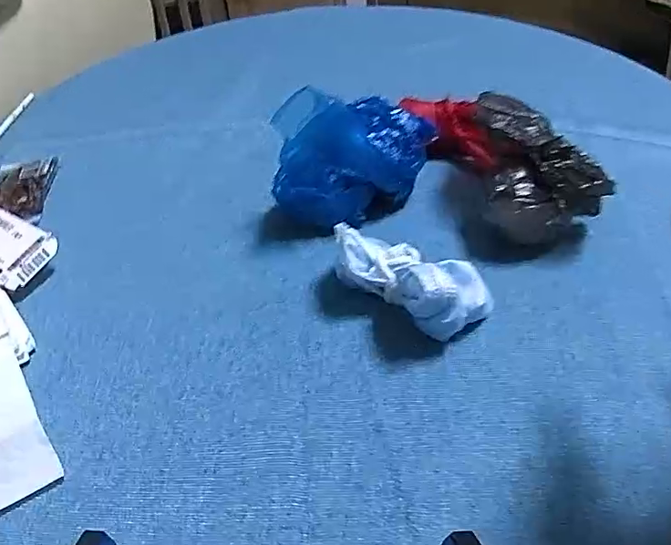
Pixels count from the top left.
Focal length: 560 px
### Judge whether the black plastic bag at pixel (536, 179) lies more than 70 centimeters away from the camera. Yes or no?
no

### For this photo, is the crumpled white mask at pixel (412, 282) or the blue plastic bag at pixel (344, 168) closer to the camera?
The crumpled white mask sits closer.

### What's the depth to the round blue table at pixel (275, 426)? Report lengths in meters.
The round blue table at pixel (275, 426) sits about 0.227 meters away.

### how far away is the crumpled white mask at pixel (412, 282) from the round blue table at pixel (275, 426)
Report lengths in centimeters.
Straight line: 8.4 centimeters.

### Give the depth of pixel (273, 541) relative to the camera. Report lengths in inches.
Approximately 7.3 inches.

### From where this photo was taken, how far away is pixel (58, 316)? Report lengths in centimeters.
The depth is 29.1 centimeters.

